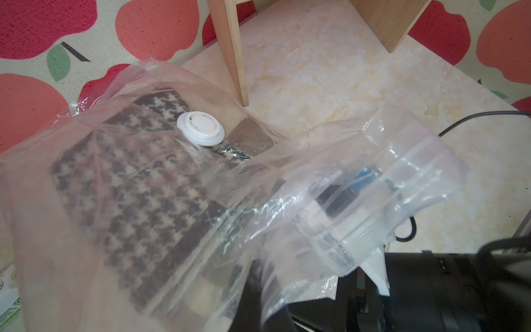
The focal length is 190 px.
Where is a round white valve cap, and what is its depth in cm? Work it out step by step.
Position in the image: (200, 127)
Endpoints: (185, 112), (217, 144)
Size in the image = √((217 - 185)² + (144 - 112)²) = 45 px
Real size ≈ 7.0 cm
Distance = focal length · real size / size in the image = 190 · 7.0 / 45 = 29.6 cm
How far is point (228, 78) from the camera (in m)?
0.437
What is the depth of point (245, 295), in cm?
6.9
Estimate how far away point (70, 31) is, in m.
0.323
